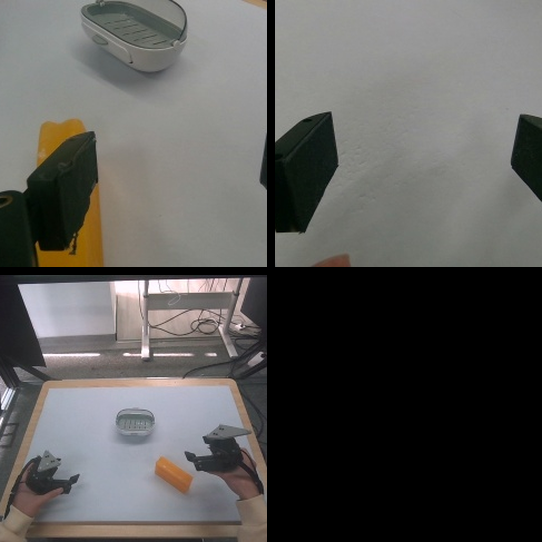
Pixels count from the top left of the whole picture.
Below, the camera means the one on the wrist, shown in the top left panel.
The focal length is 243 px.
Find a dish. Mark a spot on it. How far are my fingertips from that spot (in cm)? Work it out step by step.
Where the fingertips would meet: at (177, 147), depth ≈ 11.2 cm
Dish: at (138, 33), depth ≈ 27.7 cm
Ahead = object depth - fingertip depth = 27.7 - 11.2 = 16.5 cm
Right of the fingertips ≈ -3.2 cm
Down from the fingertips ≈ -12.1 cm
Total distance = √(ahead² + right² + down²) = √(16.5² + (-3.2)² + (-12.1)²) = 20.7 cm
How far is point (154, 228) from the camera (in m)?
0.196
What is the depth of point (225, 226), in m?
0.197
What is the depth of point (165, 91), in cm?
27.7
